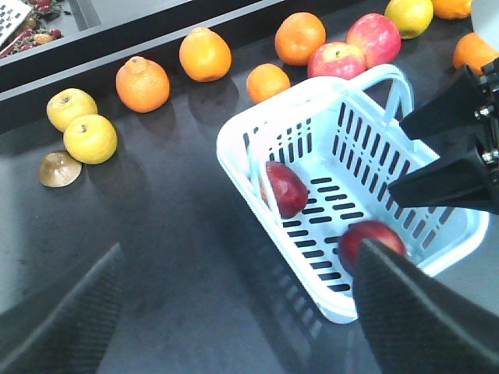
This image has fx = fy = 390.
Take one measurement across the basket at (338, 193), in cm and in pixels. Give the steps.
Physical size: about 19.9 cm
Endpoints: (269, 235), (424, 143)
Size in pixels = sqrt((424 - 269)^2 + (235 - 143)^2) = 180 px
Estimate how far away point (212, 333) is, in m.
0.48
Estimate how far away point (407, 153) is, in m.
0.44
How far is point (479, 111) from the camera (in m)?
0.30
